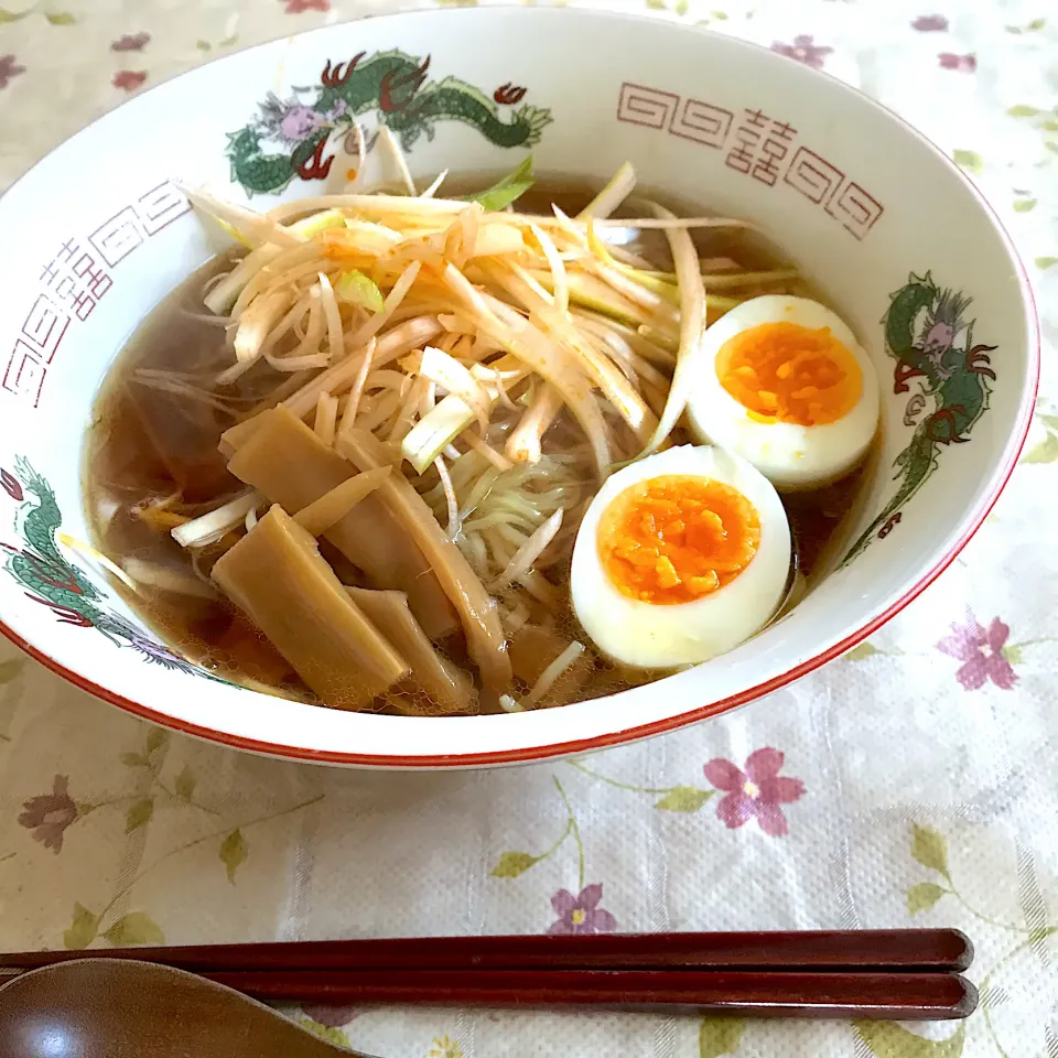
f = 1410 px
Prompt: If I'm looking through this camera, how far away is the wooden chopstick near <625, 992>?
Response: 0.245 m

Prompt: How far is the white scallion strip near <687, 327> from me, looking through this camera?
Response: 0.317 m

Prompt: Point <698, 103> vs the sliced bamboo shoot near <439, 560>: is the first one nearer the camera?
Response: no

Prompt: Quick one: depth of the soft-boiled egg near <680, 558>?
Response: 0.281 m

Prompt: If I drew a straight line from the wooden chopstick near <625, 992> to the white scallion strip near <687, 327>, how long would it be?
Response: 0.146 m

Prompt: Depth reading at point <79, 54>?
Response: 0.413 m

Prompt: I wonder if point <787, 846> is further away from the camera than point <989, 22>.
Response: no

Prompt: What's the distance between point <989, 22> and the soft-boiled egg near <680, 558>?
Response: 0.219 m

